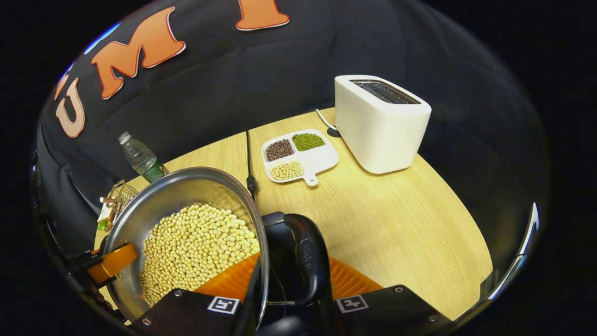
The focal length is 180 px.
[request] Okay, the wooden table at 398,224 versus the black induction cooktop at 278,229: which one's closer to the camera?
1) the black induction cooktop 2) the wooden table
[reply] 1
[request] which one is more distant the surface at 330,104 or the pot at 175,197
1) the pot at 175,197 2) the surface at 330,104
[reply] 2
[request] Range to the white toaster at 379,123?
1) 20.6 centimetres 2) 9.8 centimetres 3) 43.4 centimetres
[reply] 1
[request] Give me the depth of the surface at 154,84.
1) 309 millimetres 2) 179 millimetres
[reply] 1
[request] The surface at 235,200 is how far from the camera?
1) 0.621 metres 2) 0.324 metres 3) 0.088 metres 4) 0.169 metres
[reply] 4
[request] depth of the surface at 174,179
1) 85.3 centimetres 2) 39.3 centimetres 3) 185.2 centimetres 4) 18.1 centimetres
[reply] 4
